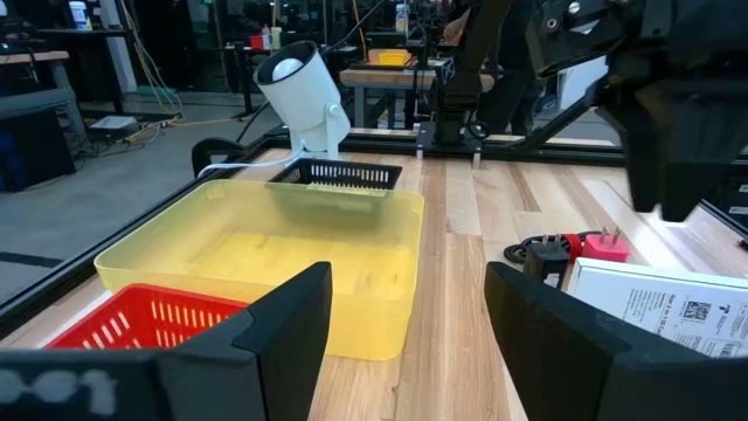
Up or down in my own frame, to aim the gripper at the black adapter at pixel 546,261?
down
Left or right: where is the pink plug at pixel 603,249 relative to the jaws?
right
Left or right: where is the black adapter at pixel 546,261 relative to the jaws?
right
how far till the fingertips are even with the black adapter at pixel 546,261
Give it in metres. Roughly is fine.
0.22 metres
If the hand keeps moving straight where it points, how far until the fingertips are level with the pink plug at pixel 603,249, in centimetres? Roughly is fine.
24 centimetres
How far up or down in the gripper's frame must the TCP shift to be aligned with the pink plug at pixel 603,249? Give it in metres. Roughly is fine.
down 0.10 metres
